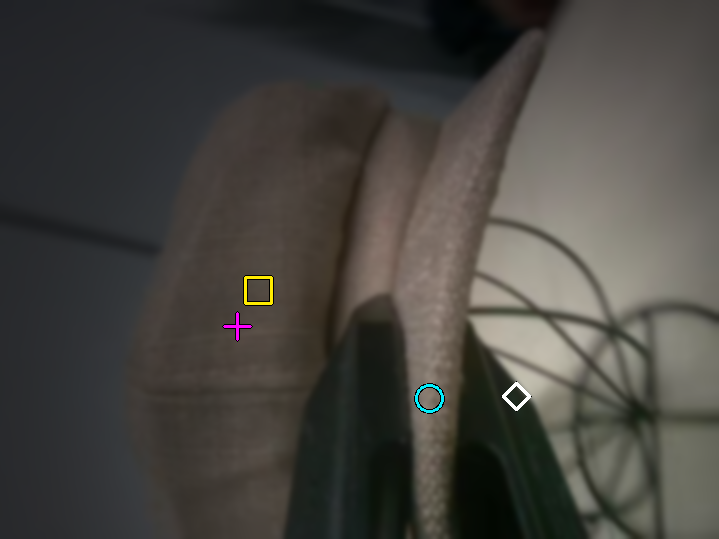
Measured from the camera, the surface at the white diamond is 6.6cm away.
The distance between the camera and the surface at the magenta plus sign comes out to 9.5cm.
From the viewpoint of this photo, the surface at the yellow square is 9.9cm away.
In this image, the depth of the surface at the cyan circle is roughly 6.1cm.
